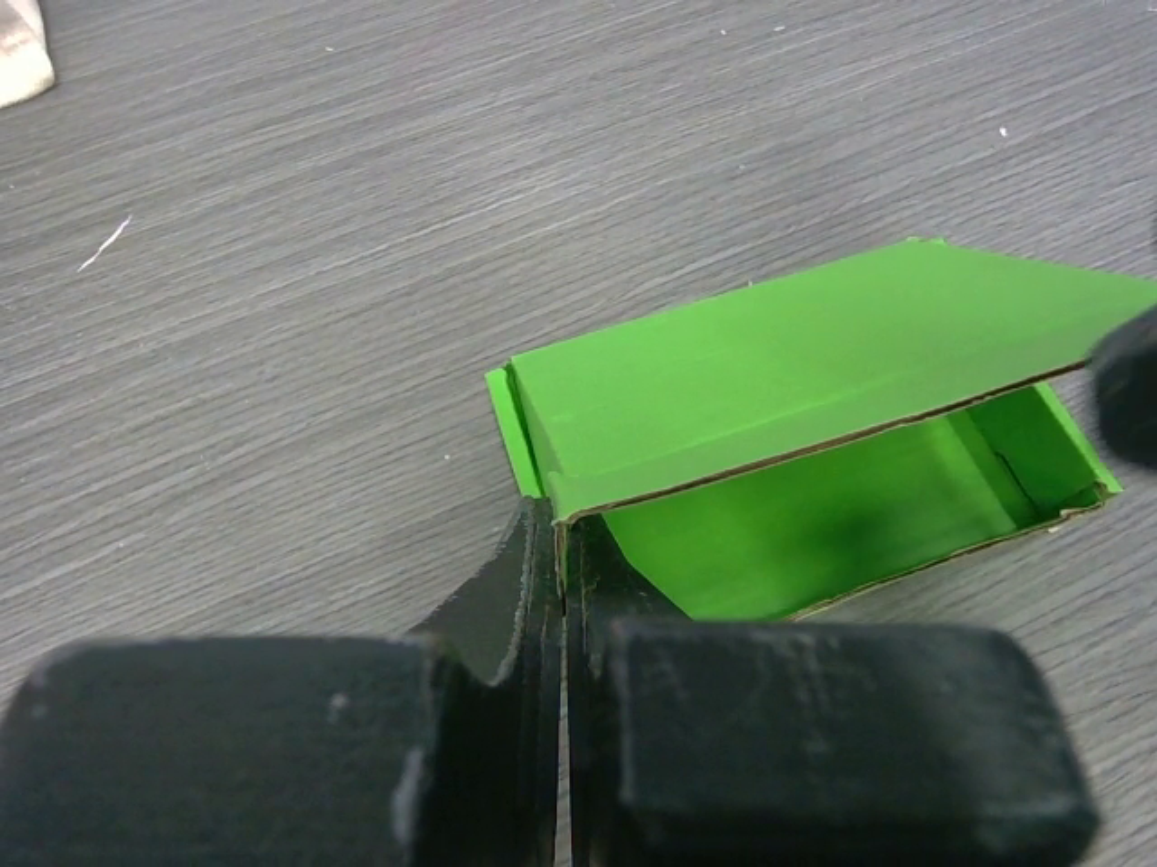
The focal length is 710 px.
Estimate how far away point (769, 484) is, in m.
0.185
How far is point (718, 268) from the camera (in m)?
0.222
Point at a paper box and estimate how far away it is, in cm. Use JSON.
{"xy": [785, 443], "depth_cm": 10.5}
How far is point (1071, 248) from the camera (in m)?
0.221
